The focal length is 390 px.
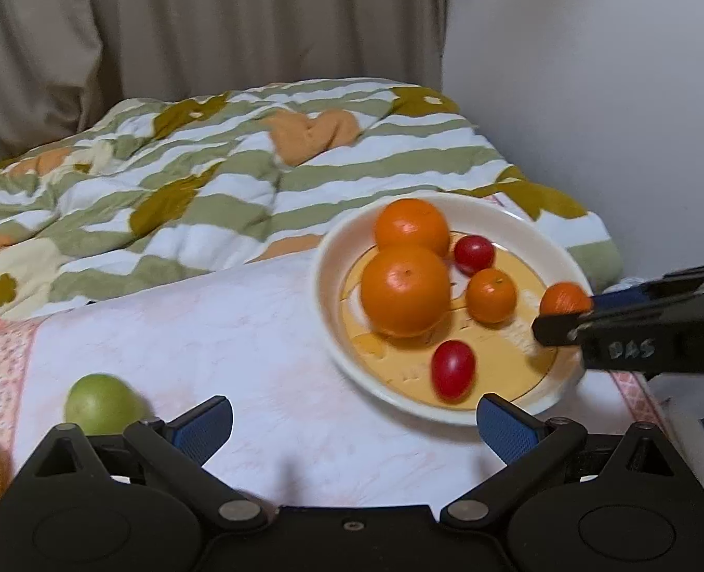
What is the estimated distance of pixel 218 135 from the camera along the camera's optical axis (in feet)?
2.76

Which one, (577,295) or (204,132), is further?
(204,132)

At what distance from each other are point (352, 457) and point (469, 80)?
116.2 centimetres

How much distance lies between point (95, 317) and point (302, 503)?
0.23 m

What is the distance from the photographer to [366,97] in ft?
3.07

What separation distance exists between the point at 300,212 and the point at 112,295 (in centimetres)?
34.1

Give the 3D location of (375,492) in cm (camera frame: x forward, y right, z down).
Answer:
(19.0, 1.3, 11.2)

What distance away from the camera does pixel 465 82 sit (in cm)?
105.6

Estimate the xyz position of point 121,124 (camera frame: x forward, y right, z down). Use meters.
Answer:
(0.902, -0.657, -0.472)

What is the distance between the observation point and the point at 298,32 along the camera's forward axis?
3.576 feet

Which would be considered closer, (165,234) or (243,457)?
(243,457)

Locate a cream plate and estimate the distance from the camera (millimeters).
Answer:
[333,256], 275 millimeters

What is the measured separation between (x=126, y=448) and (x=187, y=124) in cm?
102.4

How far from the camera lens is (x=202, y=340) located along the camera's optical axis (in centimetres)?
25.7

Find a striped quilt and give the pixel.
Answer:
(198, 183)

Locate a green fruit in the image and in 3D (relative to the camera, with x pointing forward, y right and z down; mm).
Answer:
(100, 404), at (178, -142, 64)

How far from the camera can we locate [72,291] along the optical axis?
1.725ft

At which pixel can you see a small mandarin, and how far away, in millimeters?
(491, 287), 243 millimeters

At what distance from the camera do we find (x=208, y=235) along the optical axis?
547 millimetres

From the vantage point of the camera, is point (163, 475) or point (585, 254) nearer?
point (163, 475)

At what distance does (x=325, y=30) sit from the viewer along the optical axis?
1.11m
